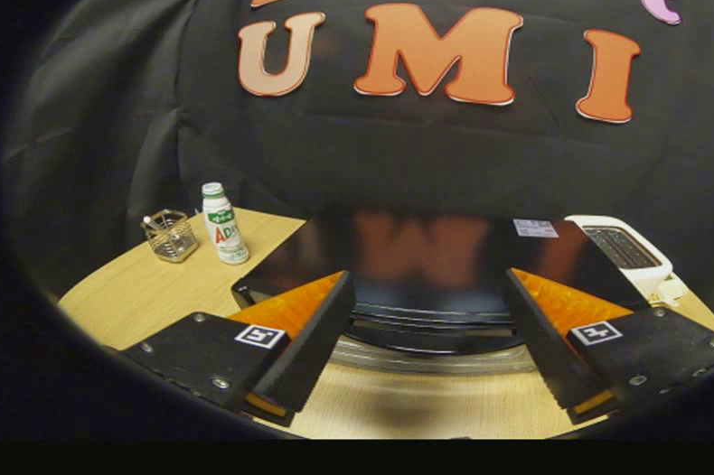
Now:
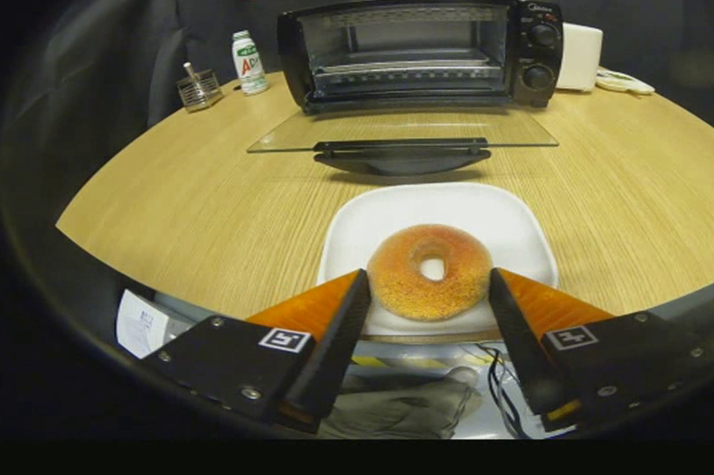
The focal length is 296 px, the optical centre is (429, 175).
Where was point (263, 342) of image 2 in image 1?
on the gripper
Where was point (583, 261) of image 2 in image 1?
out of view
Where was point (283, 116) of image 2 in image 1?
hidden
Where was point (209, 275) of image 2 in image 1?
out of view
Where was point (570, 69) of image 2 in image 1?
hidden
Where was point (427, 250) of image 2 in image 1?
out of view
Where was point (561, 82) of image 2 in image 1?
hidden
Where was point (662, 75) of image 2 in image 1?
[694, 230]
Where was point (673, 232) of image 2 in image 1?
out of view
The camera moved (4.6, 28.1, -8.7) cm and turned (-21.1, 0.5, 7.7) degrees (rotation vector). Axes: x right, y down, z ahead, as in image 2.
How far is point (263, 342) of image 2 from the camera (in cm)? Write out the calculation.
Same point in image 1: it moves with the camera, so can't triangulate
Depth ≈ 6.3 cm
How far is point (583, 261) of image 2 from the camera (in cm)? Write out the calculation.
Same point in image 1: out of view, so can't triangulate
Depth ≈ 17.6 cm
